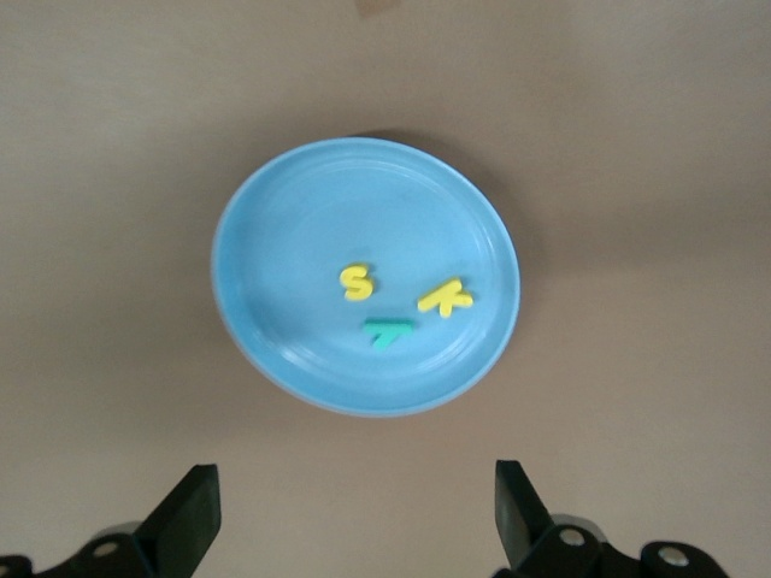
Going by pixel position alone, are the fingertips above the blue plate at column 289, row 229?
no
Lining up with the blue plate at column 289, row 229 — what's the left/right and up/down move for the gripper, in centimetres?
5.4 to the left and 9.2 up
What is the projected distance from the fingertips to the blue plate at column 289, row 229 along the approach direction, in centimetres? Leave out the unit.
14.6
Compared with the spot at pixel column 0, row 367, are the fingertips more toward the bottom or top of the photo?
bottom
